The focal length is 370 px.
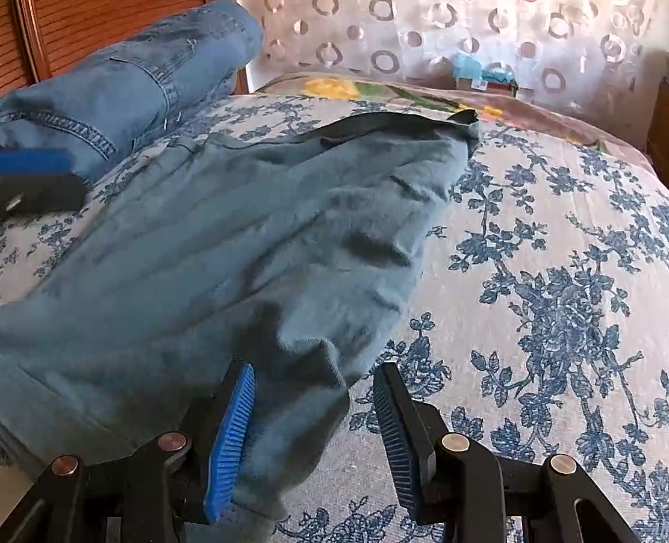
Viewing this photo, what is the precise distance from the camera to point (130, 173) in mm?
275

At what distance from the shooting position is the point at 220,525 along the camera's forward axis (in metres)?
0.091

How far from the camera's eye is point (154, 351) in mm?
132

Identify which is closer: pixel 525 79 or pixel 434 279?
pixel 434 279

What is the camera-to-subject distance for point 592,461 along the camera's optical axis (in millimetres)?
101

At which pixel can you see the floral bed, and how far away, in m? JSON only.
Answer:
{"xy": [587, 318], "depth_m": 0.150}

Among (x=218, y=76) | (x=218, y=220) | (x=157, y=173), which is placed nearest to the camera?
(x=218, y=220)

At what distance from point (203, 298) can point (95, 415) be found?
2.74 inches

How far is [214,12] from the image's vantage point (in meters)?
0.308

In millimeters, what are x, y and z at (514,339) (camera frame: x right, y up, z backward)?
(78, -29, -145)

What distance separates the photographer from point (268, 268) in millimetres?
161

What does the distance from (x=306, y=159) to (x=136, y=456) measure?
0.205m

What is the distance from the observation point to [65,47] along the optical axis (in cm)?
58.9

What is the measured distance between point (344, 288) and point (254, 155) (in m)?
0.149

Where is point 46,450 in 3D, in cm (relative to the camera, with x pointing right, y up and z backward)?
(-11.1, -7.0, -9.9)

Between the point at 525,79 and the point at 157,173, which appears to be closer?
the point at 157,173

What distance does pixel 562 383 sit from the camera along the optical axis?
0.418 feet

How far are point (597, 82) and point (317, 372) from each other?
2.080 metres
